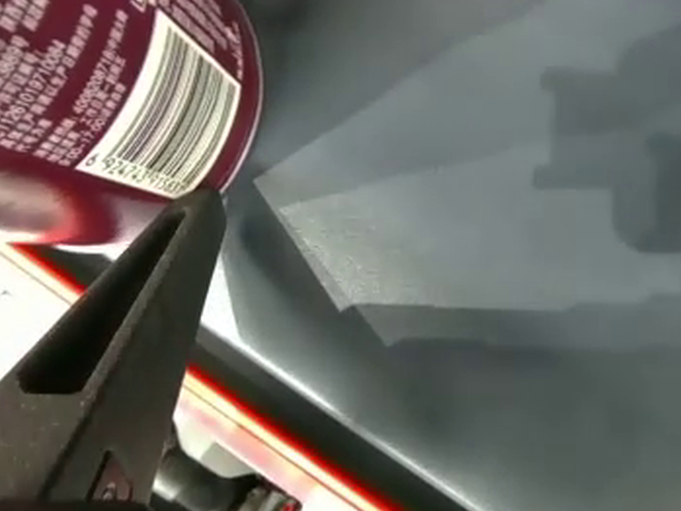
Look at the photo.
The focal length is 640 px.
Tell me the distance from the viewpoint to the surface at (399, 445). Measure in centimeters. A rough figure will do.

13 cm

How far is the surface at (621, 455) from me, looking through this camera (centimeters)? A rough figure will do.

13 cm

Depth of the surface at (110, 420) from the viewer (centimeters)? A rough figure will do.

9 cm

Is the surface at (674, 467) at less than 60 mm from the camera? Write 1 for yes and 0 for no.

0

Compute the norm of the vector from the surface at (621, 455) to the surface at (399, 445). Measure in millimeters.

45 mm

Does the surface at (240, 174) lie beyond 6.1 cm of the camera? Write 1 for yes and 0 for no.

1

